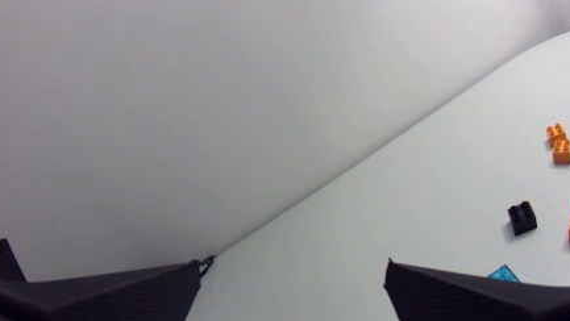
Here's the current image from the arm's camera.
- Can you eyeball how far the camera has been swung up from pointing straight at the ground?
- 79 degrees
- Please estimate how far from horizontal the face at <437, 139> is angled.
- 0 degrees
